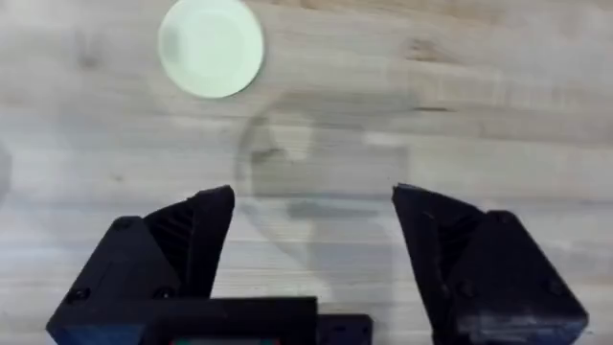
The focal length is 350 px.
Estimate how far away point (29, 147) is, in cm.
39.0
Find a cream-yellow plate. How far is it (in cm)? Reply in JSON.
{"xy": [209, 36], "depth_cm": 39.2}
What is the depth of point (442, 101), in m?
0.440
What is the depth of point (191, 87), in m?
0.396
